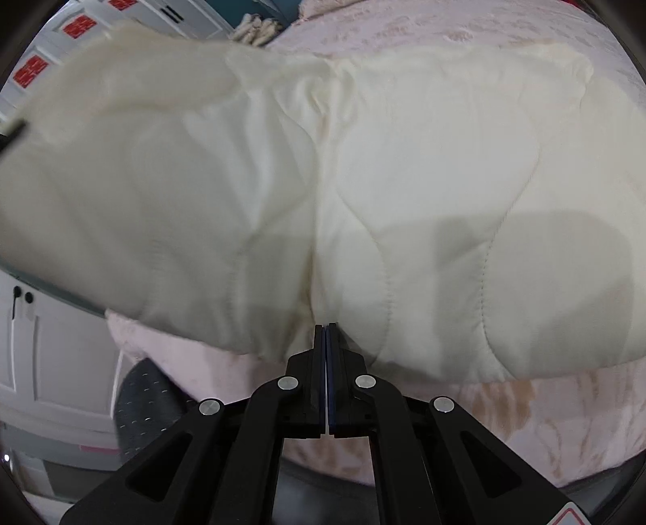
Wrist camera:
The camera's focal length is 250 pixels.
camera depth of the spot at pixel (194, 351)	205 millimetres
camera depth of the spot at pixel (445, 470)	44 millimetres
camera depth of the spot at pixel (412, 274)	116 millimetres
